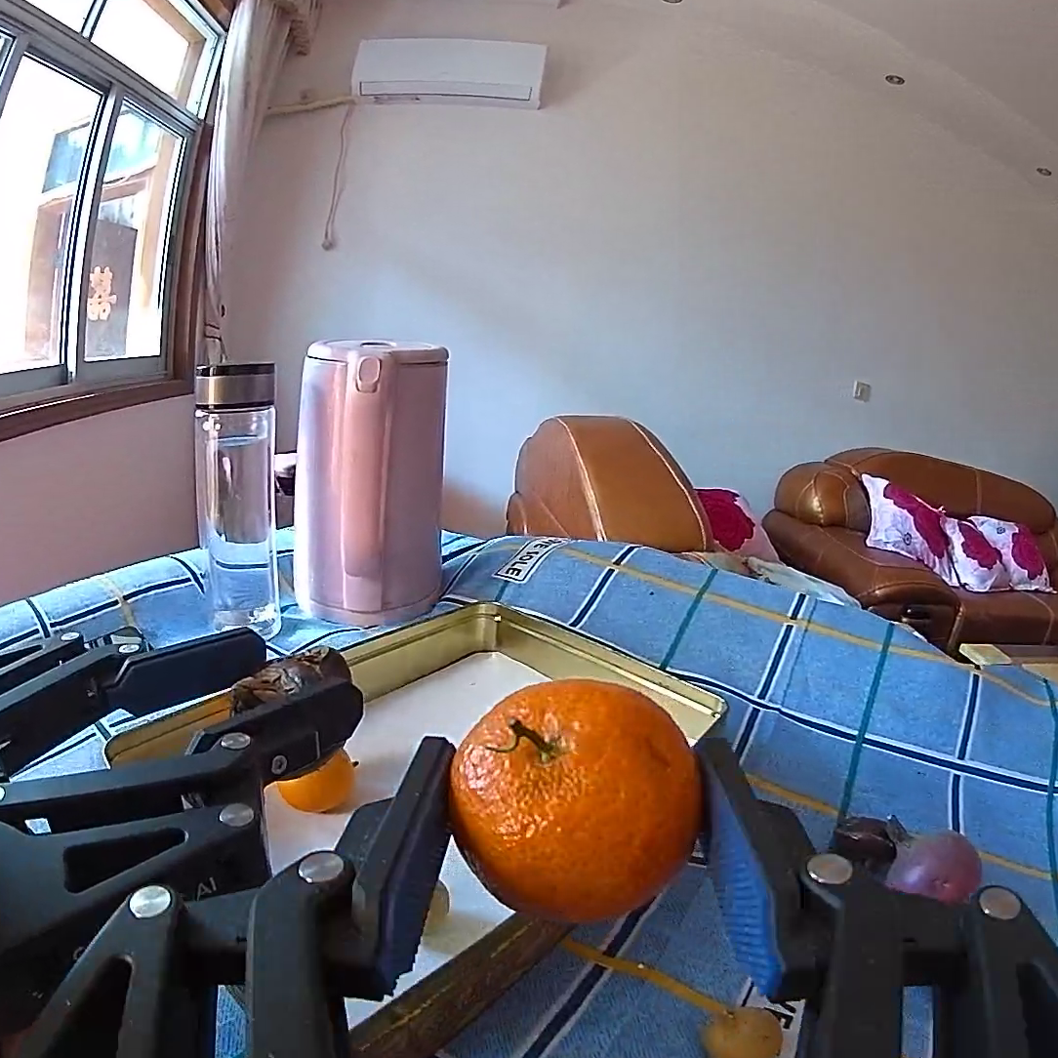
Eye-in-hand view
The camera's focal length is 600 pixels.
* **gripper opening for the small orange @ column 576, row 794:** 43 millimetres
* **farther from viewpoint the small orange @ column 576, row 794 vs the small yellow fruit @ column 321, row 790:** The small yellow fruit
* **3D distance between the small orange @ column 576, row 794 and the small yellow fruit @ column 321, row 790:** 216 millimetres
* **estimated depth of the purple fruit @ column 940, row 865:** 219 millimetres
